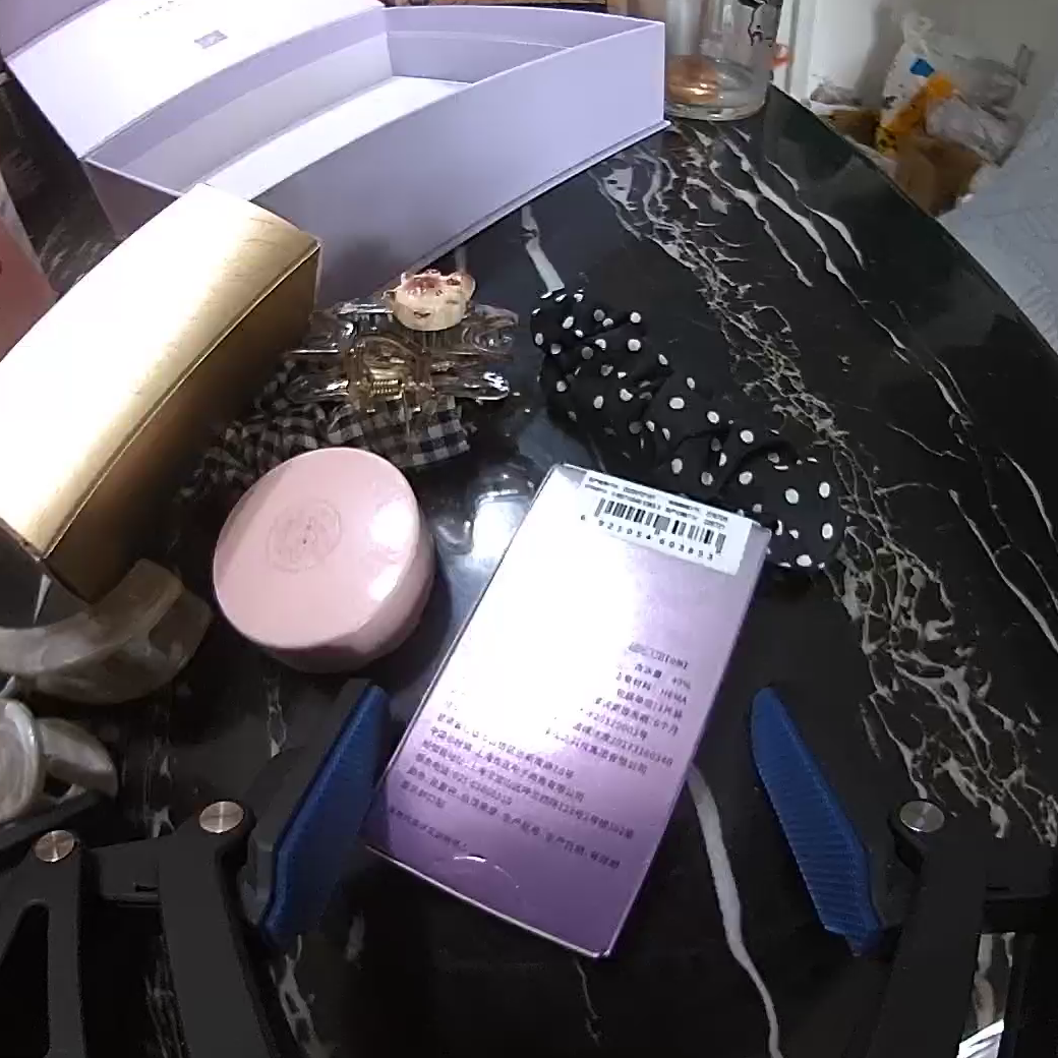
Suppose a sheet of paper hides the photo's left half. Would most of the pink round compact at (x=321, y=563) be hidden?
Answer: Yes.
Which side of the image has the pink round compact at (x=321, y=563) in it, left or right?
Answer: Left.
